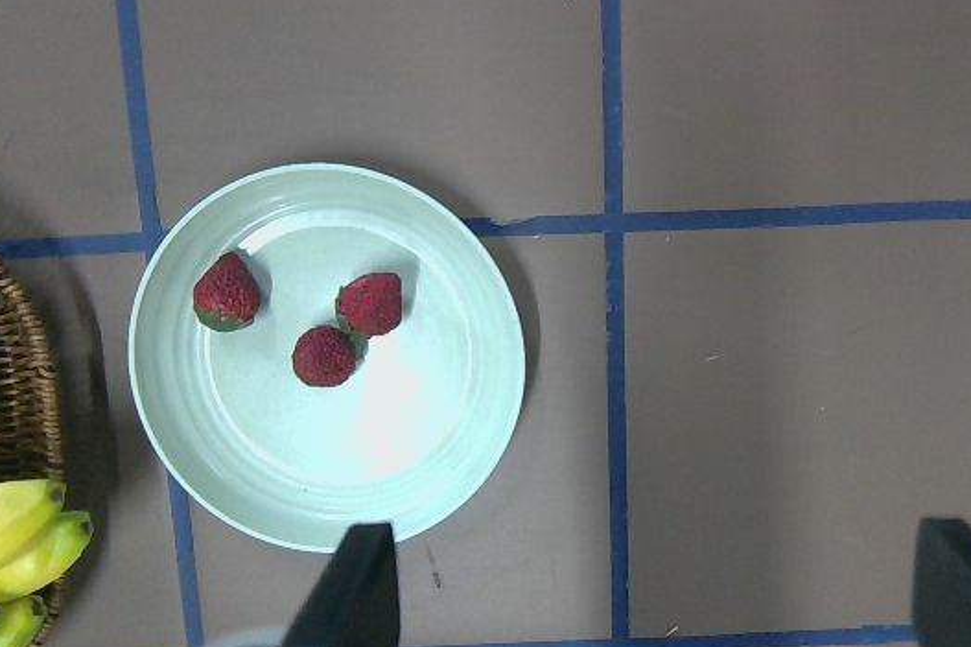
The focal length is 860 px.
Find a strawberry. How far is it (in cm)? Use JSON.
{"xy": [227, 295], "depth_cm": 42.3}
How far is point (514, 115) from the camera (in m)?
0.44
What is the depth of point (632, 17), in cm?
43.3
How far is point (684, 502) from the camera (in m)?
0.48
